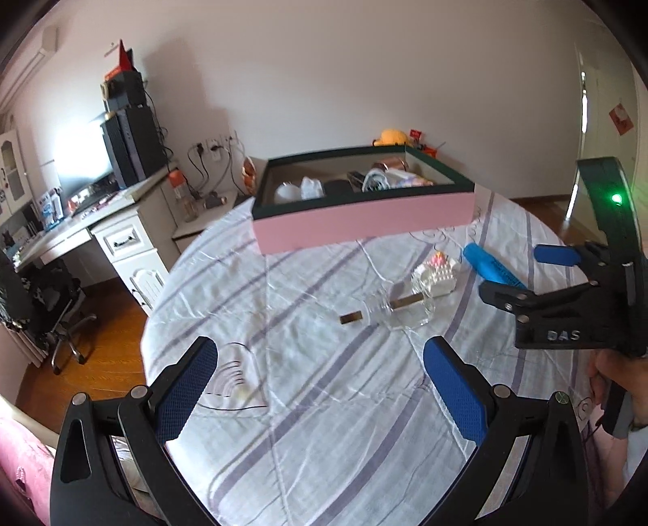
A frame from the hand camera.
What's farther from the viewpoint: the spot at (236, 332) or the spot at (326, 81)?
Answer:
The spot at (326, 81).
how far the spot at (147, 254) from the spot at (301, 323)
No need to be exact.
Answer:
About 1.00 m.
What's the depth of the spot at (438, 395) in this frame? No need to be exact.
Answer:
About 0.13 m.
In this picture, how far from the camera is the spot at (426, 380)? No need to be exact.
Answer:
About 0.15 m.
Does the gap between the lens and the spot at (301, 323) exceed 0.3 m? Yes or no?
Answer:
No.
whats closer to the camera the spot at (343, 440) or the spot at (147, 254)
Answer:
The spot at (343, 440).
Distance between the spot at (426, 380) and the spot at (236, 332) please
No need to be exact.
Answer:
About 0.16 m.
